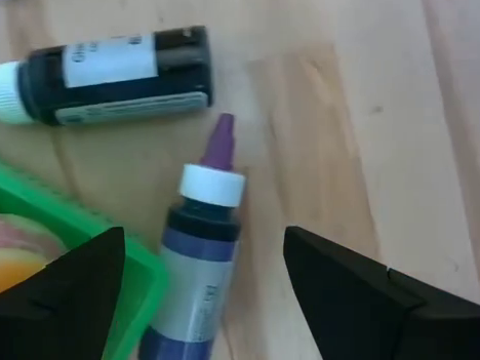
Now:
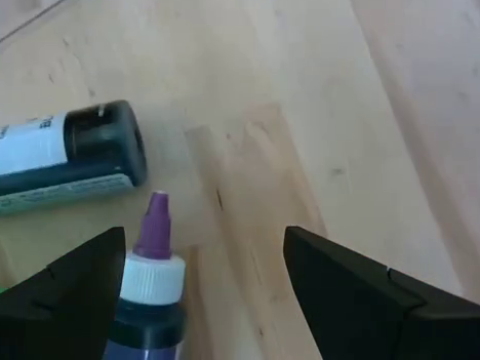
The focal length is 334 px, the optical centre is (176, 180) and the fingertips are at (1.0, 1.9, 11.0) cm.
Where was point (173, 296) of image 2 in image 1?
[233, 201]
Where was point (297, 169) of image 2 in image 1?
[342, 104]
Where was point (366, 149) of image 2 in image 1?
[405, 92]
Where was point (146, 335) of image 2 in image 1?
[210, 230]
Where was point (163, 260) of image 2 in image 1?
[226, 171]
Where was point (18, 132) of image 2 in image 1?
[110, 47]
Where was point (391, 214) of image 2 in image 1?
[417, 151]
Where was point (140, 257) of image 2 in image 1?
[208, 167]
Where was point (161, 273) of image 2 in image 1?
[224, 181]
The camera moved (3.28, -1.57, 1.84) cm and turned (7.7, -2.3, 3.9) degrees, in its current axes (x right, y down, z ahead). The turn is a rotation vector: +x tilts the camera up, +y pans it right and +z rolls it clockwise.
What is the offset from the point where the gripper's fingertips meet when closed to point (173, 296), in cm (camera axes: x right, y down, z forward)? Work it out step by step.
Match in image 1: (233, 201)
Lens distortion: small
Corrected for the turn = (233, 201) rotated by (-7.7, 2.3, -3.9) degrees = (251, 243)
Shift in x = 251 - 173 = 78 px
Pixels from centre = 251 - 176 = 75 px
Depth = (focal length * move right - pixels from centre * move ahead) / shift = (334 * 3.28 - 75 * 1.84) / 78 = (1095.52 - 138) / 78 = 957.52 / 78 = 12.3 cm
Right of the camera = (x - centre x) * depth / focal length = (173 - 176) * 12.3 / 334 = -0.1 cm
Down from the camera = (y - centre y) * depth / focal length = (296 - 180) * 12.3 / 334 = 4.3 cm
Offset = (right, down, depth) - fingertips = (-0.1, 4.3, 12.3) - (1.0, 1.9, 11.0) = (-1.1, 2.4, 1.3) cm
Would closing now pinch that exact spot? no
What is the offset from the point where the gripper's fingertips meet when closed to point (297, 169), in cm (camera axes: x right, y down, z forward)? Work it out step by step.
Match in image 1: (342, 104)
Lens distortion: small
Corrected for the turn = (342, 104) rotated by (-7.7, 2.3, -3.9) degrees = (351, 138)
Shift in x = 351 - 297 = 54 px
Pixels from centre = 351 - 176 = 175 px
Depth = (focal length * move right - pixels from centre * move ahead) / shift = (334 * 3.28 - 175 * 1.84) / 54 = (1095.52 - 322) / 54 = 773.52 / 54 = 14.3 cm
Right of the camera = (x - centre x) * depth / focal length = (297 - 176) * 14.3 / 334 = 5.2 cm
Down from the camera = (y - centre y) * depth / focal length = (169 - 180) * 14.3 / 334 = -0.5 cm
Offset = (right, down, depth) - fingertips = (5.2, -0.5, 14.3) - (1.0, 1.9, 11.0) = (4.2, -2.4, 3.3) cm
Would closing now pinch that exact spot? no
